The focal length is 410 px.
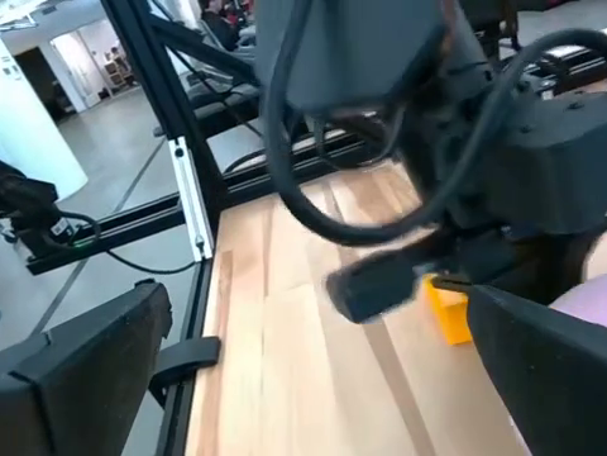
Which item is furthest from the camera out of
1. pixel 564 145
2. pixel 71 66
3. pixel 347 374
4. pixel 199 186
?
pixel 71 66

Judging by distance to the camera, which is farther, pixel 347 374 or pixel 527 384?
pixel 347 374

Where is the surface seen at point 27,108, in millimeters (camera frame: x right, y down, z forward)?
(-2098, -906, 3001)

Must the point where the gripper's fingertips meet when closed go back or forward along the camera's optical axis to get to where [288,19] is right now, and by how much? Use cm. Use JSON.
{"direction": "forward", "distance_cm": 1.9}

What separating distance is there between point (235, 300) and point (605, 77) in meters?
0.503

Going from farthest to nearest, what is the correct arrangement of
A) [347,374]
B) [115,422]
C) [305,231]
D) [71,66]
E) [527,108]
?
[71,66]
[305,231]
[347,374]
[527,108]
[115,422]

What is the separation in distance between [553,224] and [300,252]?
26.8 cm

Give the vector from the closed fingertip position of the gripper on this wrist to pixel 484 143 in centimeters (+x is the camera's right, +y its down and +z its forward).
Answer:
(6.4, -5.1, 5.0)

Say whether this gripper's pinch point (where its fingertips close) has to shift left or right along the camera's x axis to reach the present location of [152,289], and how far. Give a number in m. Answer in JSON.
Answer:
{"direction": "left", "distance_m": 0.041}

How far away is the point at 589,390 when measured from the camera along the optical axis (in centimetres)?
7.3

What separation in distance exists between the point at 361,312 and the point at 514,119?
95mm

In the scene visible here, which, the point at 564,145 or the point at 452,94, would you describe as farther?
the point at 452,94

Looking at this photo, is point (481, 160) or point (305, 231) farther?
point (305, 231)

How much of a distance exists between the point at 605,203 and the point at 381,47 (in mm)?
86

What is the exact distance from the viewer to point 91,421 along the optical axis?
0.071 meters

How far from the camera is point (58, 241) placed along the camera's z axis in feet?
1.862

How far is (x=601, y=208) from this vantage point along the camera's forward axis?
0.134m

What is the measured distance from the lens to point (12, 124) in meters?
2.922

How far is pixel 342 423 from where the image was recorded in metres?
0.233

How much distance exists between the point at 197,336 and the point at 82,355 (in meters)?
0.282

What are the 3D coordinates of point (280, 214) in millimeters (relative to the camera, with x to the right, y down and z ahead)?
(-28, -15, 472)

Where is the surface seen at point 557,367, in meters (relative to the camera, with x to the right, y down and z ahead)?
(0.047, 0.026, 0.079)

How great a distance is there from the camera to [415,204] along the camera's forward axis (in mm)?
401

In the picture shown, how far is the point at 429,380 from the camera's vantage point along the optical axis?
24.0 cm

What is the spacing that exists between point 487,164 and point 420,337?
5.54 inches

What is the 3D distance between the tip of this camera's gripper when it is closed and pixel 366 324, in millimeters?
192

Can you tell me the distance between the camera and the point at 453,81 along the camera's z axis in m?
0.169
